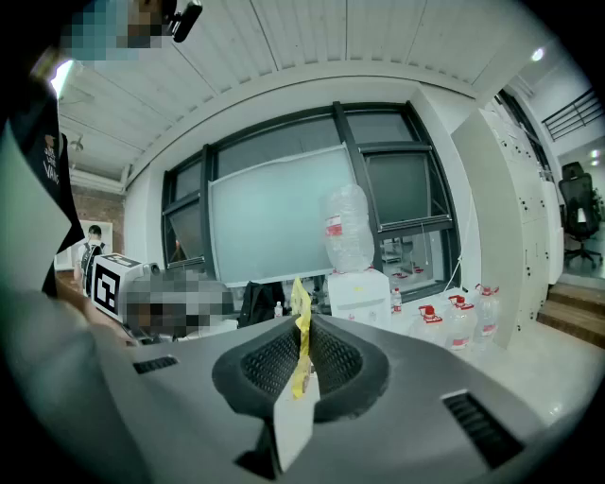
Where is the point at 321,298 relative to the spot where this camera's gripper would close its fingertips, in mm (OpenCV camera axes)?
(192, 508, 1259)

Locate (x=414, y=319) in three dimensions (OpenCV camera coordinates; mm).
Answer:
(894, 625, 888)

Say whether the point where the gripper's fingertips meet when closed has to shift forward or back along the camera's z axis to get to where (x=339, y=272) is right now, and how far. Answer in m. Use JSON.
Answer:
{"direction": "forward", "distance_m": 0.692}

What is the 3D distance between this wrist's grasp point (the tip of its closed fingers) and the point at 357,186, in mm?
770

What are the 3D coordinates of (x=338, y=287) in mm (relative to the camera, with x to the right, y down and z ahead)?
(178, 228, 684)

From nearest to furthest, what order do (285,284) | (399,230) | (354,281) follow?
(354,281)
(399,230)
(285,284)

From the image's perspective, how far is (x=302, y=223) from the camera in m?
1.40

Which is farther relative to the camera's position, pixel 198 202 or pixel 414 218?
pixel 198 202

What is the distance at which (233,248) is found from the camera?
152.2 centimetres

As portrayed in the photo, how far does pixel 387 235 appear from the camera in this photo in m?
1.20

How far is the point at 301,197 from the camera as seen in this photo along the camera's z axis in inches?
55.04

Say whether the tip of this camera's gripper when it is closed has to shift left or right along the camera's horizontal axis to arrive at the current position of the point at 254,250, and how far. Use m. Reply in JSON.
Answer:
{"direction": "left", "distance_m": 0.516}

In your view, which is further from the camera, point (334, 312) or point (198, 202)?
point (198, 202)

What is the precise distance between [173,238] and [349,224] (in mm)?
2461

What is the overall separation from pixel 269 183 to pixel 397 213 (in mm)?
1378

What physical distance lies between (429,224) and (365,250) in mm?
1056

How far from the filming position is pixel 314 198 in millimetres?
1378

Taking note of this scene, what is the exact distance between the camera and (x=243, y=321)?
1206 millimetres

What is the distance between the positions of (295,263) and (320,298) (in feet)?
1.44

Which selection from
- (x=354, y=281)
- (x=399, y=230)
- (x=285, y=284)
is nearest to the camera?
(x=354, y=281)

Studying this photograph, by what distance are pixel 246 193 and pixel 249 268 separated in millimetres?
850

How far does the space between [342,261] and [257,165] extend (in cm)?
143.8

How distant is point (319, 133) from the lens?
4.786ft

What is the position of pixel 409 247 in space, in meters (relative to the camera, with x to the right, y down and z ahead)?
(1.259, 0.057, 1.455)

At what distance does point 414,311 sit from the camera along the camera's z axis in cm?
99.7

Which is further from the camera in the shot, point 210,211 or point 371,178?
point 210,211

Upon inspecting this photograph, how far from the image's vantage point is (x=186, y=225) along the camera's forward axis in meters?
1.70
